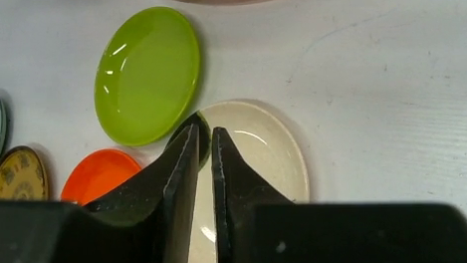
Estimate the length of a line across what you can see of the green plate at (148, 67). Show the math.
Physical size ≈ 15.0 cm
Edge pixels: (116, 142), (177, 12)
Size in the image = √((177 - 116)² + (142 - 12)²) = 144 px
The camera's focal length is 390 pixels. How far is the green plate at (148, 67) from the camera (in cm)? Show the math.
Distance from the camera = focal length × physical size / size in the image = 390 × 15.0 / 144 = 40.6 cm
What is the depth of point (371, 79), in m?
0.287
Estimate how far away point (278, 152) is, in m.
0.313
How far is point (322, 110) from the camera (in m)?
0.303
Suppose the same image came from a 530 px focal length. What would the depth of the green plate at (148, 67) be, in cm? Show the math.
Distance from the camera = focal length × physical size / size in the image = 530 × 15.0 / 144 = 55.2 cm
